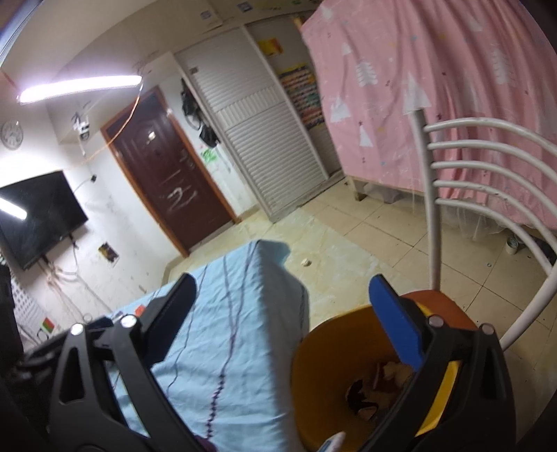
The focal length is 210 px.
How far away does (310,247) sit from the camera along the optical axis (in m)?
1.56

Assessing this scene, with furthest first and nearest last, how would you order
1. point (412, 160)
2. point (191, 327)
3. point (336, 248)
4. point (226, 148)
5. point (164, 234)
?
1. point (164, 234)
2. point (226, 148)
3. point (336, 248)
4. point (412, 160)
5. point (191, 327)

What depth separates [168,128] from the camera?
210.9 centimetres

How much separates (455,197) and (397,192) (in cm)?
58.9

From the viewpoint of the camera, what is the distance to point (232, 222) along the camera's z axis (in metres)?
2.70

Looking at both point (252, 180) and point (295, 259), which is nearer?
point (295, 259)

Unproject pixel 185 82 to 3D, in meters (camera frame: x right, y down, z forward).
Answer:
(-0.929, -1.309, 1.582)

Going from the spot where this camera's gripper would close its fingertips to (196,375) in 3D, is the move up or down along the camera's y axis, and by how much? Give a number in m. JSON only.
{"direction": "down", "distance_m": 0.136}

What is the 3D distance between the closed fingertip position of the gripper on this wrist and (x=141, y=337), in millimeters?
89

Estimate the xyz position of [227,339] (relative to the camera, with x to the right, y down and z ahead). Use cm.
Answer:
(-6.3, 13.7, 21.2)

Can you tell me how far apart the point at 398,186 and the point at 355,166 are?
0.39m

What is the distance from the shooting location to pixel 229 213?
263.5 centimetres

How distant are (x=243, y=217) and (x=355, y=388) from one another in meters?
2.51

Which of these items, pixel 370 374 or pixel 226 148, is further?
pixel 226 148

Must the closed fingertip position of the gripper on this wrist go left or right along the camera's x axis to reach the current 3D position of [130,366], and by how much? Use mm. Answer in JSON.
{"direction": "left", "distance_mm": 48}

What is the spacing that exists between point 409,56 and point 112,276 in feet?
8.32

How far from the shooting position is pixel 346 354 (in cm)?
32.6

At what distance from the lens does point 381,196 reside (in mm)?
1534

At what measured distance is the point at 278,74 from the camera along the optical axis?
5.841 feet

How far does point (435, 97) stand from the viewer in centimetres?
66.8

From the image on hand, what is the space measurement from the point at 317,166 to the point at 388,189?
0.91 m

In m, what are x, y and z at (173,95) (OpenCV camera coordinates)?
(-1.262, -1.450, 1.950)

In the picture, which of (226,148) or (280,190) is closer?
(226,148)

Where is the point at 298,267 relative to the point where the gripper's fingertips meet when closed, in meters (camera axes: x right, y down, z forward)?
(0.111, 0.291, 1.313)

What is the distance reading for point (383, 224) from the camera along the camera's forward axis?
4.475 ft

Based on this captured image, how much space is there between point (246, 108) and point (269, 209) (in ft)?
3.32

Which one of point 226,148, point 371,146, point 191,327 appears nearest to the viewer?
point 191,327
